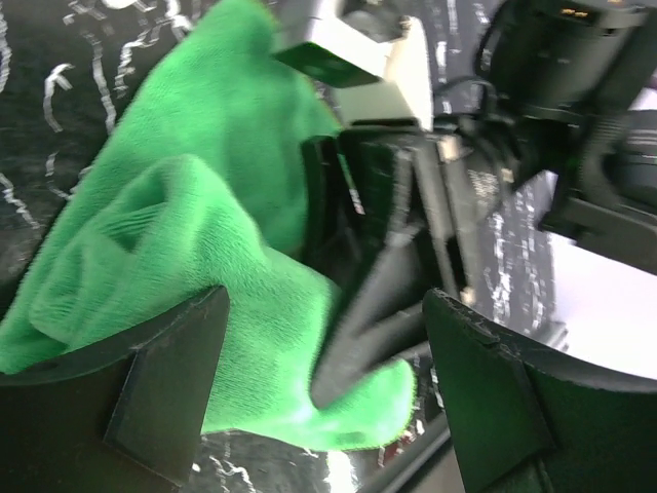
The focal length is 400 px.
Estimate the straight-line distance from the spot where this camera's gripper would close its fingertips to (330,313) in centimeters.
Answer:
2.6

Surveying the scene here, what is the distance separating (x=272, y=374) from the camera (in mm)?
158

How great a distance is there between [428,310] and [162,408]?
9.6cm

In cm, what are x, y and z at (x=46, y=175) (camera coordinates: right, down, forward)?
(-11.1, -2.9, 15.5)

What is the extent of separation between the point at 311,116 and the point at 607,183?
0.167m

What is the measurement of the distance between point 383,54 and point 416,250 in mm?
83

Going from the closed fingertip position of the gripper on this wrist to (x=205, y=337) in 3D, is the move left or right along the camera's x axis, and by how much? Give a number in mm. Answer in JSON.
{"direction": "left", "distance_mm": 37}

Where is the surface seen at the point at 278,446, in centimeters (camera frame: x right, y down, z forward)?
(-3.1, 11.7, 23.8)

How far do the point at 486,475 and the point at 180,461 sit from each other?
0.254ft

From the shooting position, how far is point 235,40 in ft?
0.671

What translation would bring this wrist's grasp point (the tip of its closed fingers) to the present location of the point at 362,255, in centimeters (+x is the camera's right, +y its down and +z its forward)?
(1.6, -1.7, 2.6)

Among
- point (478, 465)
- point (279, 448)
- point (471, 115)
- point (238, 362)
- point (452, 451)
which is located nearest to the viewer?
point (478, 465)

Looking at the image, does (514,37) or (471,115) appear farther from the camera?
(471,115)

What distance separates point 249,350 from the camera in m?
0.156

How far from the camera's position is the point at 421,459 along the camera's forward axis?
363mm

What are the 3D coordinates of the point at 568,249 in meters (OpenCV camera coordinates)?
(0.445, -0.002, 0.742)

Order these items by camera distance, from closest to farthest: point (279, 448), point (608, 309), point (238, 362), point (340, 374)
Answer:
1. point (238, 362)
2. point (340, 374)
3. point (279, 448)
4. point (608, 309)

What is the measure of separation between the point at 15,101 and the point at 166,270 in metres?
0.090

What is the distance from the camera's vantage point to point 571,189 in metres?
0.202

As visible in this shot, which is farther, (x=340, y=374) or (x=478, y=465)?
(x=340, y=374)

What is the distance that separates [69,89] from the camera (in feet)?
0.529

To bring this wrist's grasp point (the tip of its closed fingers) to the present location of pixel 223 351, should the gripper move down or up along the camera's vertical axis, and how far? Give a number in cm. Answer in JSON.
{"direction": "down", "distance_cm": 1.9}

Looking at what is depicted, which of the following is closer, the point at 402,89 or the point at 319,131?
the point at 402,89

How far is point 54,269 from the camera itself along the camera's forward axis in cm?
14.4

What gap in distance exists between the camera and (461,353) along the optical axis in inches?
4.43

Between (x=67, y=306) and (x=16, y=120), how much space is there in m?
0.074

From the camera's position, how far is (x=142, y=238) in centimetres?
13.7
